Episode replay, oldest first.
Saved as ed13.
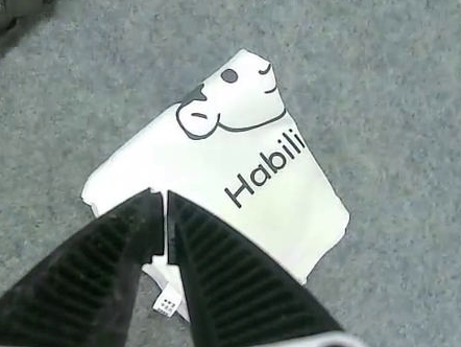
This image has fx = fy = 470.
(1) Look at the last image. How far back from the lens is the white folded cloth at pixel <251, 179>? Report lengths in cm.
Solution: 32.3 centimetres.
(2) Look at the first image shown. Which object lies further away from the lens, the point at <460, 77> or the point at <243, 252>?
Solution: The point at <460, 77>.
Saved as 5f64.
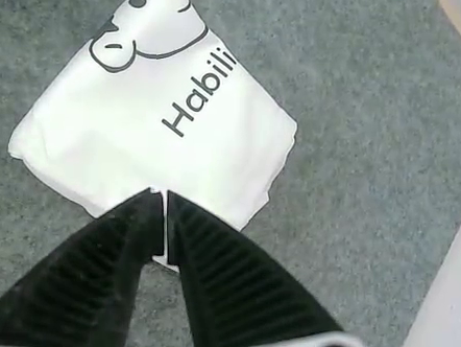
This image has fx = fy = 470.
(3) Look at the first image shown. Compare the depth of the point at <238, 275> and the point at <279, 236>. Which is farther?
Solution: The point at <279, 236>.
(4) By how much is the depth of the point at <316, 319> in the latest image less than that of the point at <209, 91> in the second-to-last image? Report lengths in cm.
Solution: 19.9 centimetres.
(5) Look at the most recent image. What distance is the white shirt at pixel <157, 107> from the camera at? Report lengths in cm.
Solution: 29.4 centimetres.
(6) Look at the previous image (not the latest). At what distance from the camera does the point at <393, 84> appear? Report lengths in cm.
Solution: 39.2 centimetres.
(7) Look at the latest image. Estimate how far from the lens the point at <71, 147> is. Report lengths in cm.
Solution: 26.6 centimetres.
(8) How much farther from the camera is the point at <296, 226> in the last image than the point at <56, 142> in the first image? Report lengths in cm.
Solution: 12.6 centimetres.
